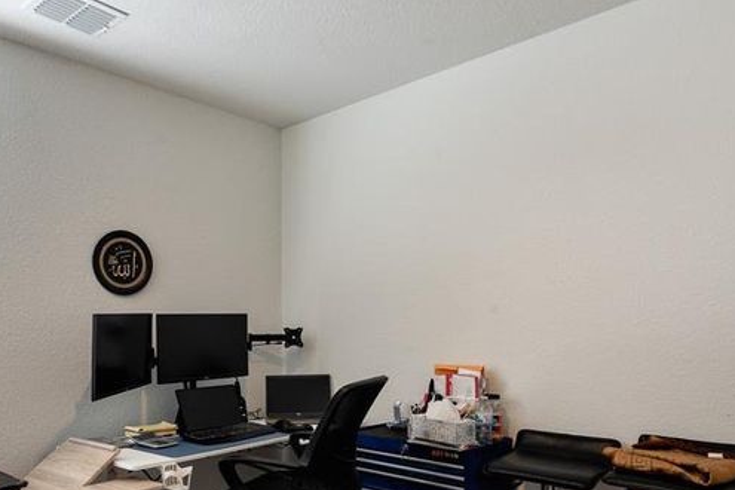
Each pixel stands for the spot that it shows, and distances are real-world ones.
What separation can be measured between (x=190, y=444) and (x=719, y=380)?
219 centimetres

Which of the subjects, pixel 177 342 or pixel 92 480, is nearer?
pixel 92 480

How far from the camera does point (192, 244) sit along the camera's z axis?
11.8 feet

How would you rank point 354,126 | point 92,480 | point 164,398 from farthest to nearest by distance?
point 354,126
point 164,398
point 92,480

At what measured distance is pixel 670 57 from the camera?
288cm

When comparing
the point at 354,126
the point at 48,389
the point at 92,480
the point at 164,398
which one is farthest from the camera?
the point at 354,126

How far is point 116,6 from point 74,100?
25.6 inches

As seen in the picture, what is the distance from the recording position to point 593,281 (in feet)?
9.66

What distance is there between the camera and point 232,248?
383cm

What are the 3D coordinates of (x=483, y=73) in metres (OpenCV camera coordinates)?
(0.54, -0.83, 3.39)

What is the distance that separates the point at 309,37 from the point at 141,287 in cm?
151

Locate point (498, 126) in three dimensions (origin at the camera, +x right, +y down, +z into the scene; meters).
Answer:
(0.61, -0.55, 3.31)

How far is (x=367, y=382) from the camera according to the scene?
7.91 feet

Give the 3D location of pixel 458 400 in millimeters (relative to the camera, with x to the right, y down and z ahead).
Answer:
(411, 734, 2980)

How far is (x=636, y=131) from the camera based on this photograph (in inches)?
115

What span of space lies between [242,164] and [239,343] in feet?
3.85

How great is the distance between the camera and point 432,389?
3.14 metres

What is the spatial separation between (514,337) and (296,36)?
1746mm

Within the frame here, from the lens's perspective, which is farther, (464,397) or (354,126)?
(354,126)

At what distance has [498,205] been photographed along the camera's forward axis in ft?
10.7

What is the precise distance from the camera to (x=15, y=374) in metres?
2.66

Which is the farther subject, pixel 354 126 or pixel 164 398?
pixel 354 126

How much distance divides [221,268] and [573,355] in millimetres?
1991
